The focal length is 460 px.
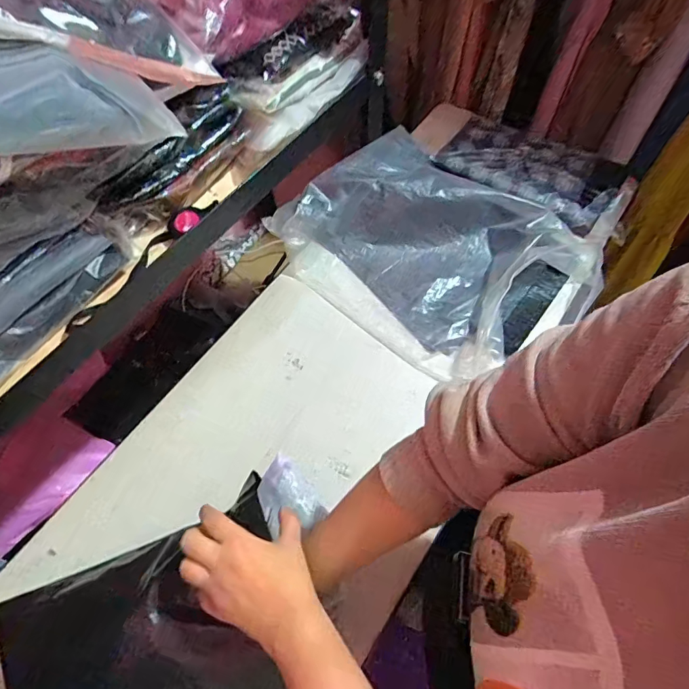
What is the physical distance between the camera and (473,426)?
0.343 meters

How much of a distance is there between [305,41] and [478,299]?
466 millimetres

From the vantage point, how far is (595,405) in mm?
271

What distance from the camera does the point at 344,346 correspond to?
28.98 inches

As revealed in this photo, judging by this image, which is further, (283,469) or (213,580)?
(283,469)

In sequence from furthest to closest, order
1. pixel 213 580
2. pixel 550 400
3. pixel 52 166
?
pixel 52 166 → pixel 213 580 → pixel 550 400

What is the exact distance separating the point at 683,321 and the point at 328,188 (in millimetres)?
649

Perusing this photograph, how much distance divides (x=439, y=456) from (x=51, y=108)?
449 millimetres

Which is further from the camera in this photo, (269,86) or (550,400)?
(269,86)

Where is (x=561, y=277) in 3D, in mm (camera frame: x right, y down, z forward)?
(361, -111, 756)

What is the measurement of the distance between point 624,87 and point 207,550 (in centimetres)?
111.1

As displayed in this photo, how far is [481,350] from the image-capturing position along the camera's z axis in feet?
2.305

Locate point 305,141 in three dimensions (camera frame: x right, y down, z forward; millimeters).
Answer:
(-76, -395, 886)

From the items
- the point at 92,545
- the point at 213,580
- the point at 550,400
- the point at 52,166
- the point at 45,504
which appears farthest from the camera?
the point at 45,504

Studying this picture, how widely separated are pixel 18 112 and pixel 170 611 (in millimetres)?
480

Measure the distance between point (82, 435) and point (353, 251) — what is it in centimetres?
71.7

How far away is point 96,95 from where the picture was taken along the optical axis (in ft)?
1.413

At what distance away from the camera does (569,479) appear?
278 mm

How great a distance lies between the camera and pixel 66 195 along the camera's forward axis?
51.0 cm

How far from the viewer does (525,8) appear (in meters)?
0.834

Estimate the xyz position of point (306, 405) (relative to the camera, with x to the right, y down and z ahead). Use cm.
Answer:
(-6.0, 9.5, 71.0)

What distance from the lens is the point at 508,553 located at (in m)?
0.290

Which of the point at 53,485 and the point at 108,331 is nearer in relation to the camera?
the point at 53,485
